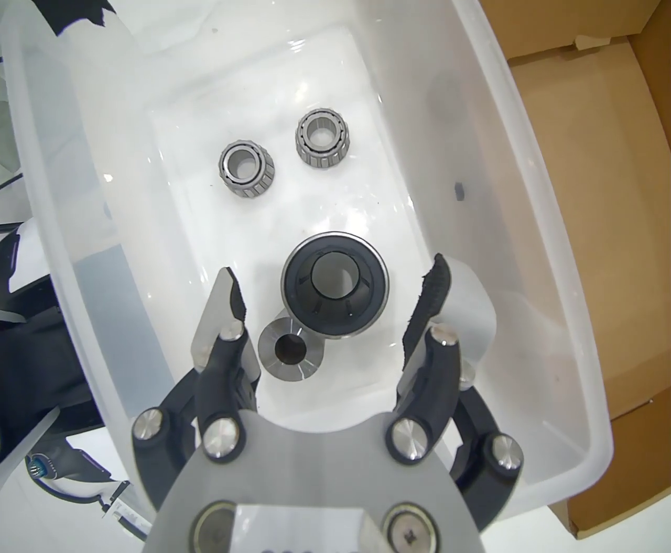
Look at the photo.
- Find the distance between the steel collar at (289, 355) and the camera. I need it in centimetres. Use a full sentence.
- Seen from the camera, the steel collar at (289, 355) lies at a depth of 14.0 centimetres.
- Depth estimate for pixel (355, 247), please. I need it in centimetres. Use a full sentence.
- From the viewpoint of this photo, pixel (355, 247) is 11.7 centimetres away.
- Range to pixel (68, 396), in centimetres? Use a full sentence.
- Along the camera's viewing axis, pixel (68, 396) is 43.2 centimetres out.
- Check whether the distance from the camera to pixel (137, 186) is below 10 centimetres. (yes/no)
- No.
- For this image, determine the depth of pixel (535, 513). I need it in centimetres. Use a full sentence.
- The depth of pixel (535, 513) is 18.2 centimetres.
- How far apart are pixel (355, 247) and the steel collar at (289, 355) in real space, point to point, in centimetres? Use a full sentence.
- The vector from pixel (355, 247) to the steel collar at (289, 355) has a length of 7.2 centimetres.
